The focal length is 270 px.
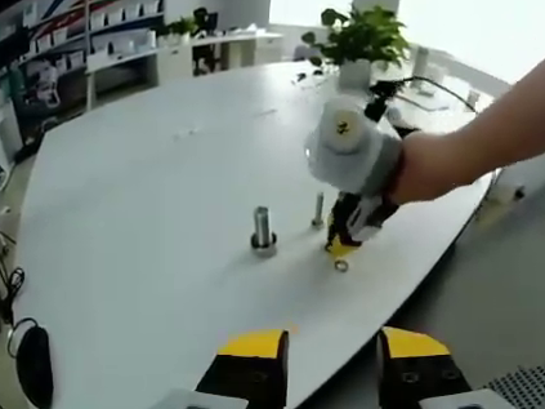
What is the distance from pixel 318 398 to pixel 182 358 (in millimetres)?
146

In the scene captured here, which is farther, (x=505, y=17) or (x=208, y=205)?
(x=505, y=17)

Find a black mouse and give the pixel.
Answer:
(32, 361)

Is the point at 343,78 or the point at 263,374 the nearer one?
the point at 263,374

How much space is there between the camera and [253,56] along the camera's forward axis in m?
3.07

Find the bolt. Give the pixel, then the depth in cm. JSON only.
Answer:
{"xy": [318, 216], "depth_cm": 38.0}

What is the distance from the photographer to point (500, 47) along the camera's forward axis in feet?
5.29

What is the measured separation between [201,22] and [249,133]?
3.62m

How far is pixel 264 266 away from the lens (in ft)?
1.12

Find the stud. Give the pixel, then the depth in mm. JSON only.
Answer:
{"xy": [263, 230], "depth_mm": 331}

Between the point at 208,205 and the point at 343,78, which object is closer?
the point at 208,205

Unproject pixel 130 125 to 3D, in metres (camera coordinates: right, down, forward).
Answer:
(-0.438, -0.231, 0.725)

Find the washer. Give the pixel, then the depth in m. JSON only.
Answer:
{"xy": [340, 265], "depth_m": 0.338}

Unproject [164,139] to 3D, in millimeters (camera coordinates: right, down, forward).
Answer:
(-274, -157, 631)

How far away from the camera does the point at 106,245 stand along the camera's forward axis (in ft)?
1.22

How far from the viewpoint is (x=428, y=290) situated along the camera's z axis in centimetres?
29.7

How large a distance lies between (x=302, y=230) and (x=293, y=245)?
0.105 feet

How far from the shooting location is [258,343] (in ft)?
0.31

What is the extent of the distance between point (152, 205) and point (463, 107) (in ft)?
4.05

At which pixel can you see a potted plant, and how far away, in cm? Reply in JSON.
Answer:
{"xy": [362, 34], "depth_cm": 82.1}

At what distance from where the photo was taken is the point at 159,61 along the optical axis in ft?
8.46

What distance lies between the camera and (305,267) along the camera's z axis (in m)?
0.34
